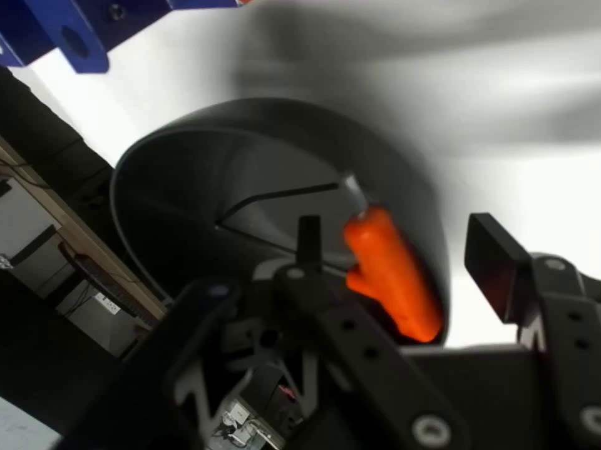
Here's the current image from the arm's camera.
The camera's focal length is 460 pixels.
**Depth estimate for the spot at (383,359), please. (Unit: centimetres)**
8.0 centimetres

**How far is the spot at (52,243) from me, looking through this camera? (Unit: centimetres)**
100.5 centimetres

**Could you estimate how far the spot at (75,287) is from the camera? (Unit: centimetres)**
105.7 centimetres

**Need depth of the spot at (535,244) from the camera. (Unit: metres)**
0.192 metres

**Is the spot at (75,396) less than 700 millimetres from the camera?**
no

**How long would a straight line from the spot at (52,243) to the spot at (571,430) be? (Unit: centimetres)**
109.1 centimetres

